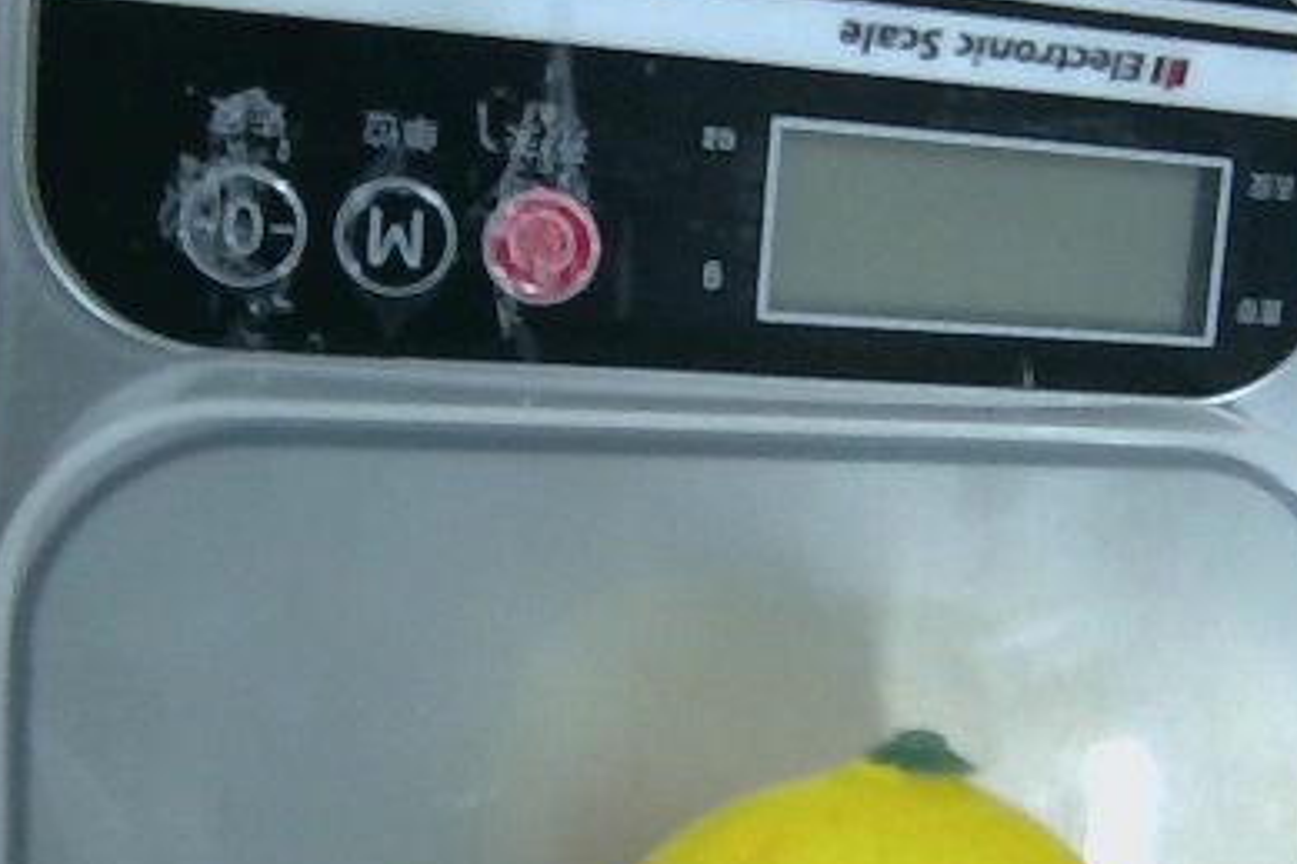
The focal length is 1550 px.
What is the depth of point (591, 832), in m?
0.183
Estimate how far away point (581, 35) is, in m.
0.167
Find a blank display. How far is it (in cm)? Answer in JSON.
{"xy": [1001, 231], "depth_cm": 18.2}
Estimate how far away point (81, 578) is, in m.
0.164
